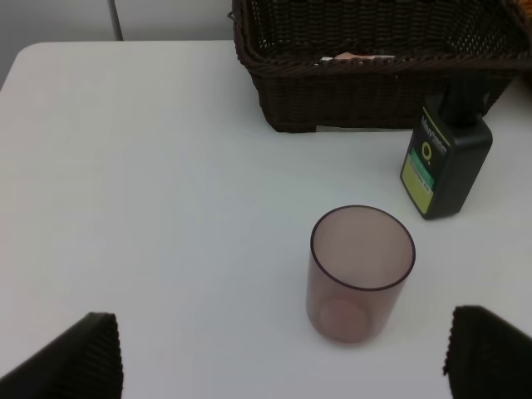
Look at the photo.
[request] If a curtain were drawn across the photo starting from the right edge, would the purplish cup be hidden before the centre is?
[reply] yes
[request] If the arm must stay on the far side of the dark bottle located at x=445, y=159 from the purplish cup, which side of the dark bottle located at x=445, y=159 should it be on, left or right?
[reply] right
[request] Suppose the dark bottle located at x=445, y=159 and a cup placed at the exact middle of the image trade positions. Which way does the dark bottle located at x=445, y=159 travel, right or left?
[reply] left
